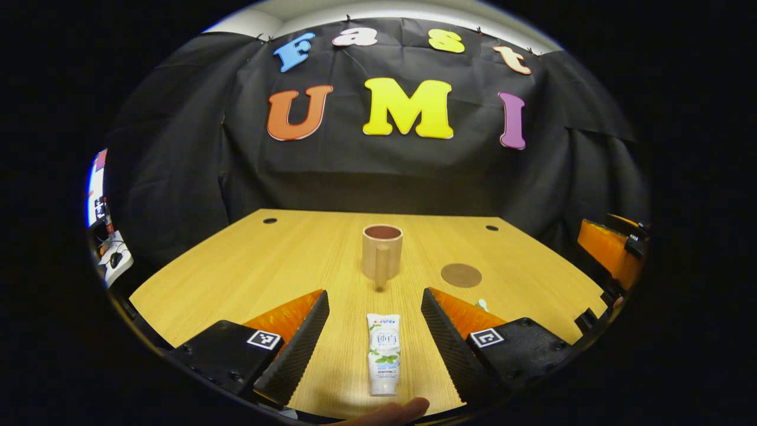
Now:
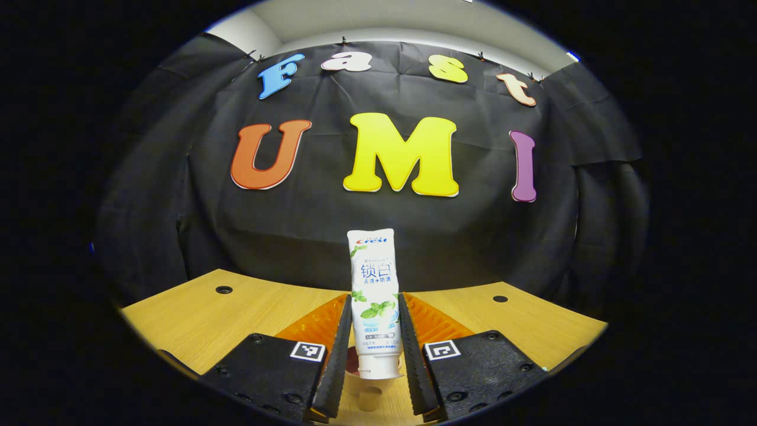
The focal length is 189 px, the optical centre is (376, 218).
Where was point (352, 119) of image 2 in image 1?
[366, 83]
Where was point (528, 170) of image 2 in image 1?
[517, 123]
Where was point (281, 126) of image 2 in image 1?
[307, 91]
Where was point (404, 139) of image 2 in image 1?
[409, 97]
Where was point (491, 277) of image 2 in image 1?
[485, 208]
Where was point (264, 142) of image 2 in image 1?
[293, 104]
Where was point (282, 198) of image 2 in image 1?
[315, 144]
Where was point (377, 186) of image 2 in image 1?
[389, 130]
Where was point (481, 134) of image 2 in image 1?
[474, 93]
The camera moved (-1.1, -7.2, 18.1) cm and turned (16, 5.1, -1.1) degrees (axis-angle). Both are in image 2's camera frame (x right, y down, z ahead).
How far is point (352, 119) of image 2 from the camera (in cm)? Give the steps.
Same point in image 1: (366, 83)
Lens distortion: too large to triangulate
Depth ~ 53.3 cm
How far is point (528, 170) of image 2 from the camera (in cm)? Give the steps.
Same point in image 1: (517, 123)
Lens distortion: too large to triangulate
Depth ~ 51.1 cm
